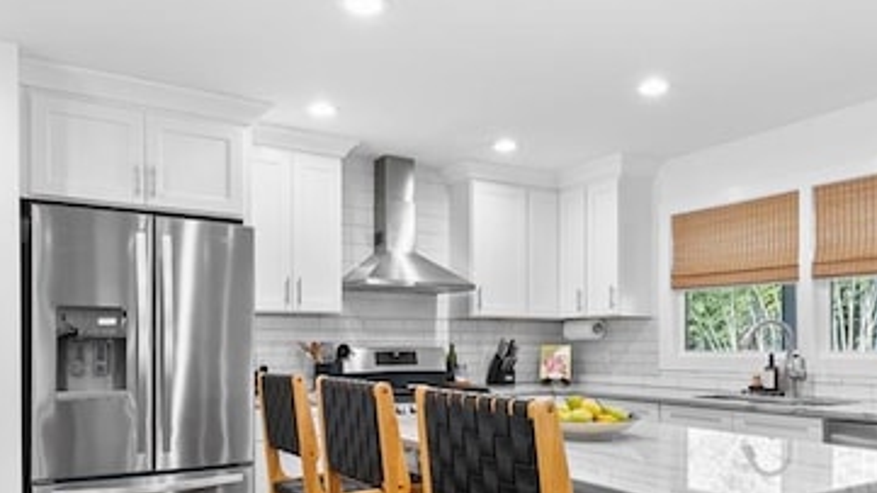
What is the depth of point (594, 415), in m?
2.137
